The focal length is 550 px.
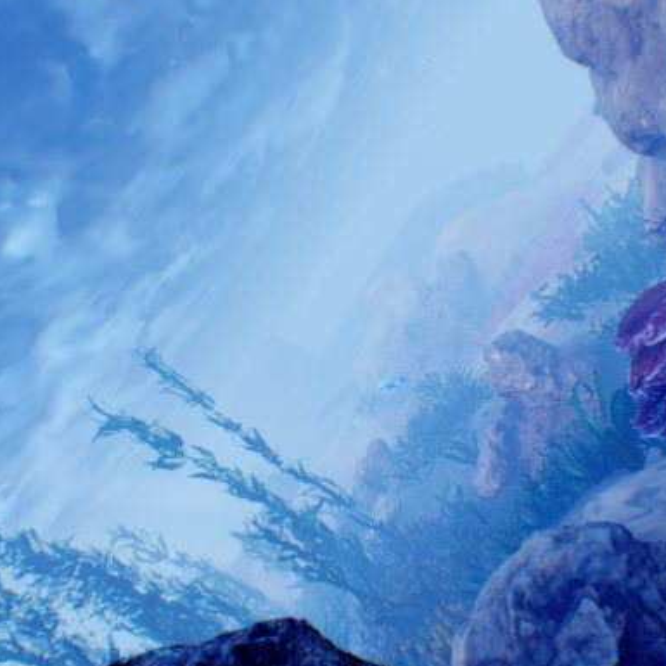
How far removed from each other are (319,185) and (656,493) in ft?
118

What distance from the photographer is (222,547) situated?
2023 inches

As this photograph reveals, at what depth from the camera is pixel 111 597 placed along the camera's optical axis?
1057cm

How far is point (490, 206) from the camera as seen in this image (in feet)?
91.9

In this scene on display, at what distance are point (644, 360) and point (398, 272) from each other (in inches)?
1166

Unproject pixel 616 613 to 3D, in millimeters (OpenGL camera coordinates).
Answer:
(2184, -2163, -3837)

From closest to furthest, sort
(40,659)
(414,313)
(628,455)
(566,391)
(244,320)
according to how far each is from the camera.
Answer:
(628,455)
(40,659)
(566,391)
(414,313)
(244,320)

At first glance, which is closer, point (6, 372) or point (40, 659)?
point (40, 659)

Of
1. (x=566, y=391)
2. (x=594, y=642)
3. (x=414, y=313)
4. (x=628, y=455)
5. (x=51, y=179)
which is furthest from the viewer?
(x=414, y=313)

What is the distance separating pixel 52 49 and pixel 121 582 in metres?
10.6

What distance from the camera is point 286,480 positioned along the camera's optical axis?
28.5 metres

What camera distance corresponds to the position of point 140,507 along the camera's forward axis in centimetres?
5403

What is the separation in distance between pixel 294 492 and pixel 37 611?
2082cm

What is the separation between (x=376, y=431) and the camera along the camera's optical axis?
29.4 m

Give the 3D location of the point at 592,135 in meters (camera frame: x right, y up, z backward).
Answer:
(13.68, 10.05, -29.34)

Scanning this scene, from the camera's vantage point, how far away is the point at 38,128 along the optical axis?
13332mm

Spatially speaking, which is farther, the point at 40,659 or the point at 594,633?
the point at 40,659

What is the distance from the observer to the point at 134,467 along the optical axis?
1617 inches

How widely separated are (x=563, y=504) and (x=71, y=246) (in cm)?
1501

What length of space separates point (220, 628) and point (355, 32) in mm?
26081

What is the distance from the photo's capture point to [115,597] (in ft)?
34.8

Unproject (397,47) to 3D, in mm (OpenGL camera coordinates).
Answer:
(4112, 16880, -35773)

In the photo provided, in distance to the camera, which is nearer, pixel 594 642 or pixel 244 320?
pixel 594 642
